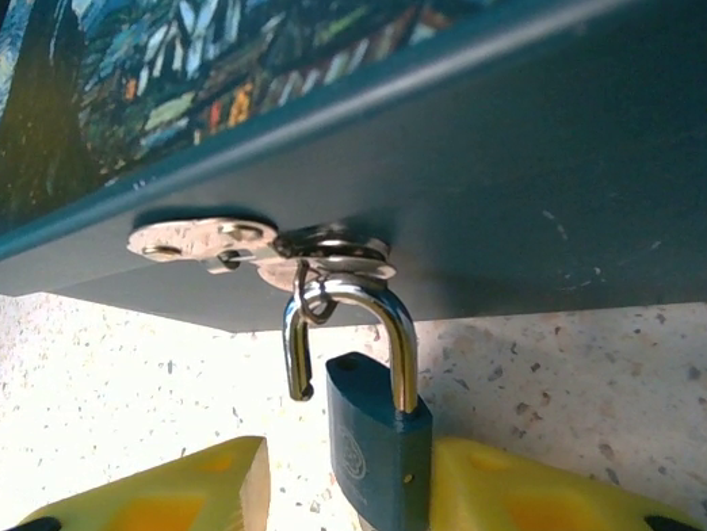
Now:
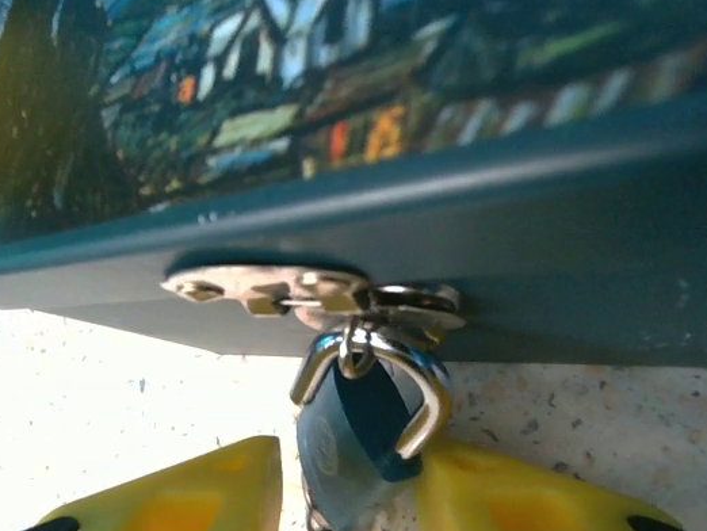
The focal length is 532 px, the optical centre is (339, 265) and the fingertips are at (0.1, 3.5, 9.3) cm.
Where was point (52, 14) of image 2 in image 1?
[50, 39]
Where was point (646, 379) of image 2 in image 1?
[595, 322]
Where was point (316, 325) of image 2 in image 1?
[285, 286]
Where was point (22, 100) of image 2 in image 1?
[28, 114]
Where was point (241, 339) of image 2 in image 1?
[237, 310]
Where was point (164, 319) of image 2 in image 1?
[168, 295]
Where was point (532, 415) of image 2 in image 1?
[498, 362]
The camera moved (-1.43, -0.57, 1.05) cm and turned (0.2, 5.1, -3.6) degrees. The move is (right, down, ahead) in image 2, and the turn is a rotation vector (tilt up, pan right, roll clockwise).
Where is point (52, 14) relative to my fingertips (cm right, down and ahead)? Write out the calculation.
In image 1: (50, 39)
Lens distortion: small
Without the rotation = (50, 39) rotated by (-0.2, -5.1, 3.6) degrees = (2, 9)
Disparity in x = 2 - 52 = -50 px
Pixels from centre = 2 - 339 = -337 px
Depth = (focal length · move right - pixels from centre · move ahead) / disparity = (532 · (-1.43) - (-337) · 1.05) / (-50) = (-760.76 - (-353.85)) / (-50) = -406.91 / (-50) = 8.1 cm
Right of the camera = (x - centre x) · depth / focal length = (52 - 339) · 8.1 / 532 = -4.4 cm
Down from the camera = (y - centre y) · depth / focal length = (14 - 265) · 8.1 / 532 = -3.8 cm
From the fingertips = (right, down, depth) - fingertips = (-4.4, -3.8, 8.1) - (0.1, 3.5, 9.3) = (-4.5, -7.3, -1.2) cm
If I closed now, would that point be between the fingertips? no
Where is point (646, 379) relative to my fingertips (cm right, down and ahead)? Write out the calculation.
In image 1: (595, 322)
Lens distortion: small
Without the rotation = (595, 322) rotated by (-0.2, -5.1, 3.6) degrees = (535, 336)
Disparity in x = 535 - 646 = -111 px
Pixels from centre = 535 - 339 = 196 px
Depth = (focal length · move right - pixels from centre · move ahead) / disparity = (532 · (-1.43) - 196 · 1.05) / (-111) = (-760.76 - 205.8) / (-111) = -966.56 / (-111) = 8.7 cm
Right of the camera = (x - centre x) · depth / focal length = (646 - 339) · 8.7 / 532 = 5.0 cm
Down from the camera = (y - centre y) · depth / focal length = (379 - 265) · 8.7 / 532 = 1.9 cm
From the fingertips = (right, down, depth) - fingertips = (5.0, 1.9, 8.7) - (0.1, 3.5, 9.3) = (4.9, -1.6, -0.6) cm
If I closed now, would that point be between the fingertips? maybe
